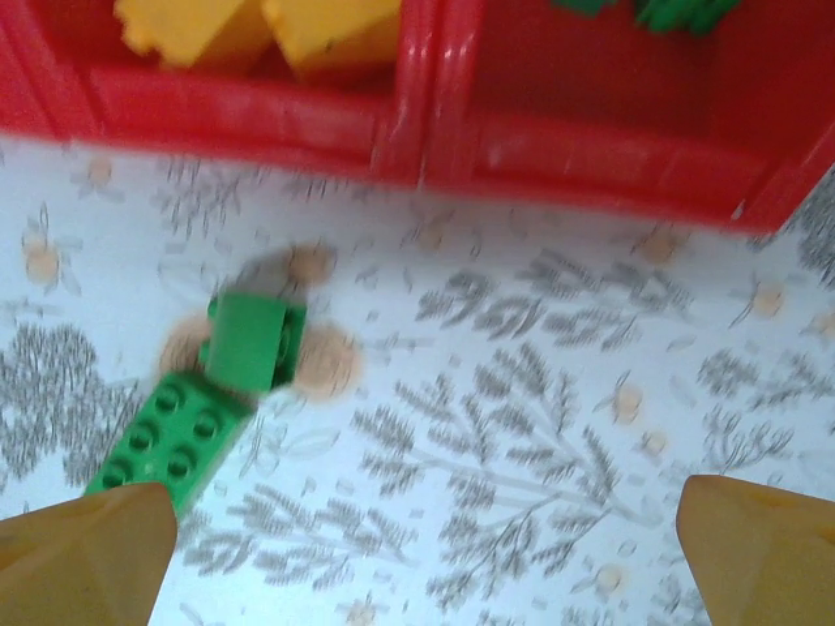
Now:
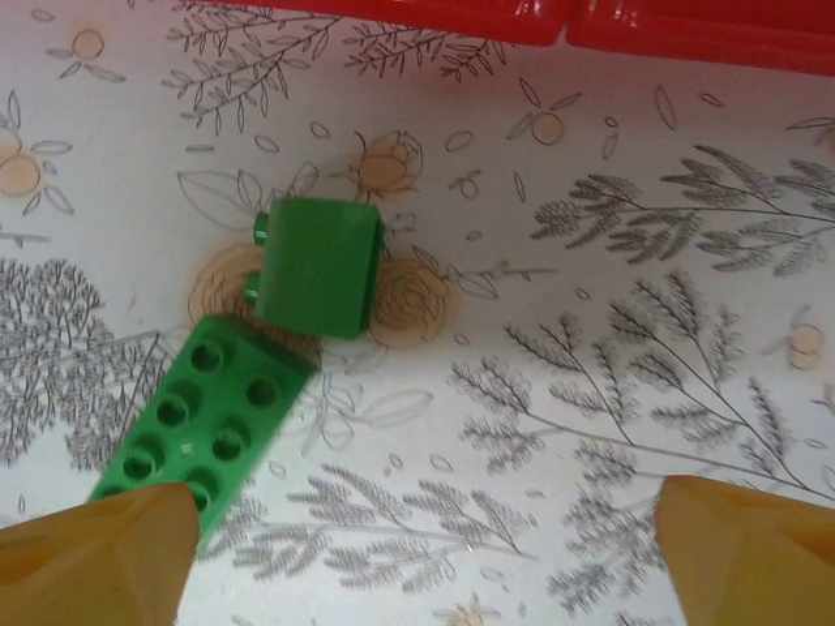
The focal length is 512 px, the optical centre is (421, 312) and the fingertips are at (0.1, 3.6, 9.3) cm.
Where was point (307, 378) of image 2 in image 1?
[241, 420]
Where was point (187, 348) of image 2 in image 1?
[154, 395]
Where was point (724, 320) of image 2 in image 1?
[564, 383]
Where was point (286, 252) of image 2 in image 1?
[227, 328]
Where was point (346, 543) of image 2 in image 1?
[270, 548]
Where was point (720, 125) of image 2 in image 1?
[558, 238]
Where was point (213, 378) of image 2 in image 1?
[170, 418]
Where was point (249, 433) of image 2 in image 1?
[195, 459]
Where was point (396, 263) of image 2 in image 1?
[315, 335]
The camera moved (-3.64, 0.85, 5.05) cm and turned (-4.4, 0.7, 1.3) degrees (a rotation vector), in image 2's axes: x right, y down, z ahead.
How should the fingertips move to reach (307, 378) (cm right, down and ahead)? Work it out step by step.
Same point in image 1: (241, 420)
Lens distortion: small
Corrected for the turn = (241, 420) rotated by (4.4, -0.7, -1.3) degrees = (238, 384)
Disparity in x = 238 - 307 = -69 px
Pixels from centre = 238 - 421 = -183 px
Depth = (focal length * move right - pixels from centre * move ahead) / disparity = (512 * (-3.64) - (-183) * 5.05) / (-69) = (-1863.68 - (-924.15)) / (-69) = -939.53 / (-69) = 13.6 cm
Right of the camera = (x - centre x) * depth / focal length = (307 - 421) * 13.6 / 512 = -3.0 cm
Down from the camera = (y - centre y) * depth / focal length = (378 - 312) * 13.6 / 512 = 1.8 cm
From the fingertips = (right, down, depth) - fingertips = (-3.0, 1.8, 13.6) - (0.1, 3.6, 9.3) = (-3.1, -1.8, 4.3) cm
Would the fingertips close on that exact spot? no
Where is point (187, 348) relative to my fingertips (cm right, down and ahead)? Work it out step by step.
Same point in image 1: (154, 395)
Lens distortion: small
Corrected for the turn = (154, 395) rotated by (4.4, -0.7, -1.3) degrees = (150, 362)
Disparity in x = 150 - 187 = -37 px
Pixels from centre = 150 - 421 = -271 px
Depth = (focal length * move right - pixels from centre * move ahead) / disparity = (512 * (-3.64) - (-271) * 5.05) / (-37) = (-1863.68 - (-1368.55)) / (-37) = -495.13 / (-37) = 13.4 cm
Right of the camera = (x - centre x) * depth / focal length = (187 - 421) * 13.4 / 512 = -6.1 cm
Down from the camera = (y - centre y) * depth / focal length = (348 - 312) * 13.4 / 512 = 0.9 cm
From the fingertips = (right, down, depth) - fingertips = (-6.1, 0.9, 13.4) - (0.1, 3.6, 9.3) = (-6.2, -2.7, 4.1) cm
Would the fingertips close on that exact spot? no
